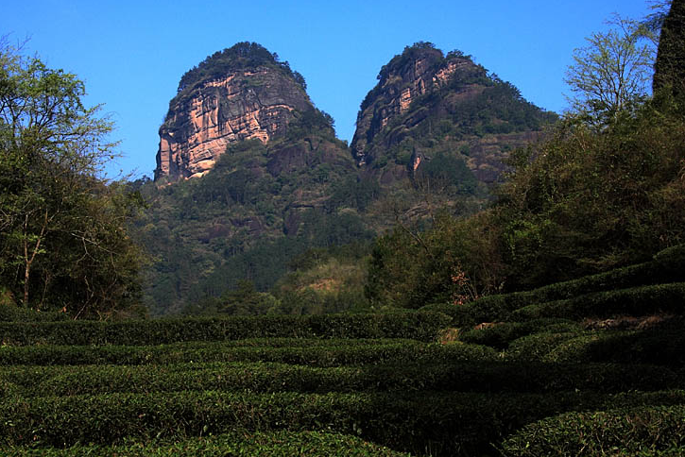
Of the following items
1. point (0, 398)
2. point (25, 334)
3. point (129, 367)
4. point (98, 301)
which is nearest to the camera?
point (0, 398)

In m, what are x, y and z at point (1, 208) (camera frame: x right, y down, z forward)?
(-12.36, -0.73, 21.42)

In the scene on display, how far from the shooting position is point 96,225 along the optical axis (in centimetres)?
2424

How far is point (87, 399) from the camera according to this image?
6707 millimetres

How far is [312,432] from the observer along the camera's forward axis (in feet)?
18.7

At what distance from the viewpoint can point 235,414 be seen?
6484mm

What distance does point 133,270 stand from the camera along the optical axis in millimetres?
27116

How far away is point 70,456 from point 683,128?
16.9m

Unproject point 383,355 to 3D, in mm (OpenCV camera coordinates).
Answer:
(727, 2276, 10600)

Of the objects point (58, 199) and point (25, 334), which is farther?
point (58, 199)

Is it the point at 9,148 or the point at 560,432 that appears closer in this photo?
the point at 560,432

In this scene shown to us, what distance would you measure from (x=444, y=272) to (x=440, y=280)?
417mm

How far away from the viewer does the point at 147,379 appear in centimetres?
825

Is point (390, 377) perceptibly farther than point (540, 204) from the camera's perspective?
No

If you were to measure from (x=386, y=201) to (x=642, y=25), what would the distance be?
1612cm

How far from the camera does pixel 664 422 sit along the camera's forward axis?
4.97 metres

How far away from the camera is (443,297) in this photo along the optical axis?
25.9 metres

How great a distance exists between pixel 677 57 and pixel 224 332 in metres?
25.1

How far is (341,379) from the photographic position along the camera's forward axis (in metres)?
8.04

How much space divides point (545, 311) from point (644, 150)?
6.95 metres

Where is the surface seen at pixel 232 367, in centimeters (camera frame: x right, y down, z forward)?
(-160, 204, 863)

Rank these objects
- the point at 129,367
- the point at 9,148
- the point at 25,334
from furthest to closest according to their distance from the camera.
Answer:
the point at 9,148 → the point at 25,334 → the point at 129,367

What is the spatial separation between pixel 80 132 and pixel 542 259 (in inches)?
726
